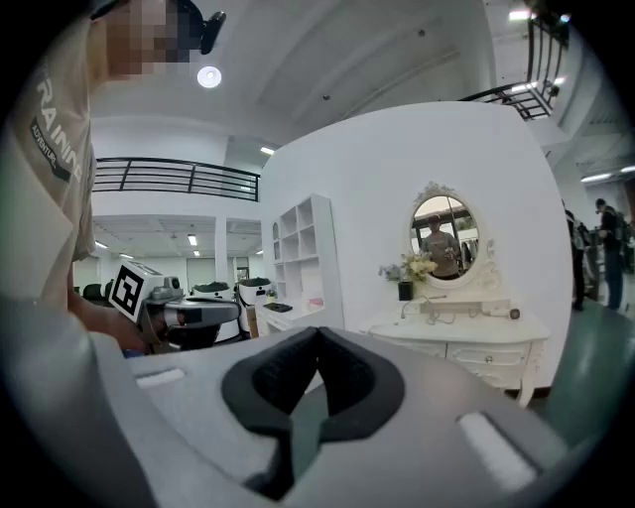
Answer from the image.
In the real scene, the surface at (200, 176) and the surface at (379, 196) are separated by 3.86 metres, point to point.
In the real scene, the surface at (314, 317) and the surface at (272, 227) are separated by 1.60 metres, point to point.
In the real scene, the surface at (456, 221) and the surface at (259, 131) are separated by 5.01 metres, point to point.
The camera is separated from the surface at (272, 227) by 2.39 metres.
